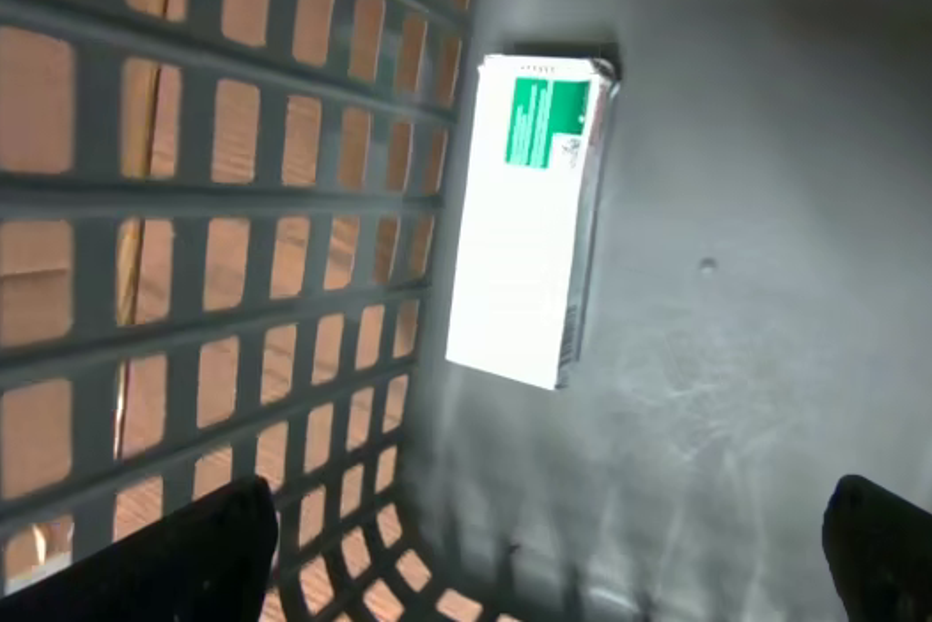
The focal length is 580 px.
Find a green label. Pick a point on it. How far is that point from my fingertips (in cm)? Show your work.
Where the fingertips would meet: pixel (540, 508), depth ≈ 9.5 cm
Green label: pixel (530, 121), depth ≈ 22.3 cm
Forward = object depth - fingertip depth = 22.3 - 9.5 = 12.8 cm
Right of the fingertips ≈ -0.5 cm
Down from the fingertips ≈ -10.4 cm
Straight-line distance = √(forward² + right² + down²) = √(12.8² + (-0.5)² + (-10.4)²) = 16.5 cm
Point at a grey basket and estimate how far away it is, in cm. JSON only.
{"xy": [826, 250], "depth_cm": 21.8}
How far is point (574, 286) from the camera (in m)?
0.243
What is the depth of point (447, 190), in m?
0.247
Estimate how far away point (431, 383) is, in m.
0.282
